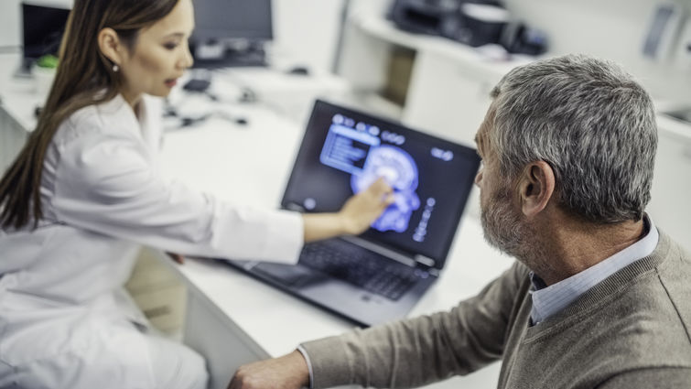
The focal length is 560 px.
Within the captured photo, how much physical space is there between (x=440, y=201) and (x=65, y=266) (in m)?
0.78

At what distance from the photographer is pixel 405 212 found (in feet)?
4.17

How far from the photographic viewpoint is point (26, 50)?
1.89 meters

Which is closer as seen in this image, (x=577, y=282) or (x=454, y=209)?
(x=577, y=282)

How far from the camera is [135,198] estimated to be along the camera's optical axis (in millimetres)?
1062

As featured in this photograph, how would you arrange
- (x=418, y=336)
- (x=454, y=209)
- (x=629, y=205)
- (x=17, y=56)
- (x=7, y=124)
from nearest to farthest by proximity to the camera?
(x=629, y=205)
(x=418, y=336)
(x=454, y=209)
(x=7, y=124)
(x=17, y=56)

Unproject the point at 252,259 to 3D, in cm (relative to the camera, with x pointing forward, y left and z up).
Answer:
(118, 20, -14)

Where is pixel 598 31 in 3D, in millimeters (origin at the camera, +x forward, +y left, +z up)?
(3410, -1538, 992)

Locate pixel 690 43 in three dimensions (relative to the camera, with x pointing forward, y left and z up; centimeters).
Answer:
(291, -179, 78)

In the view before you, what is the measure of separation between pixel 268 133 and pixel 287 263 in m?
0.83

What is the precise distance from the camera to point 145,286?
1.98 m

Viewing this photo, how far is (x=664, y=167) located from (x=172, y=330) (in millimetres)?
2145

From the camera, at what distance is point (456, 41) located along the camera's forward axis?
3.61 metres

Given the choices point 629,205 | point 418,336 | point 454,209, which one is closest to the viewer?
point 629,205

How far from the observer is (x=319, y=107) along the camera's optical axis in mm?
1351

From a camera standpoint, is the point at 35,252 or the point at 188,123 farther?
the point at 188,123

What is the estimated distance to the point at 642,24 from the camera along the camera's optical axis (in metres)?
3.17

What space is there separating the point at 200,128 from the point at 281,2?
1780mm

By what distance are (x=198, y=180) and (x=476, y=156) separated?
73cm

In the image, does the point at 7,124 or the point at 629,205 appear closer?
the point at 629,205

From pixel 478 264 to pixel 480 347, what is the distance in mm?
360

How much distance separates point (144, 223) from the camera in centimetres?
109
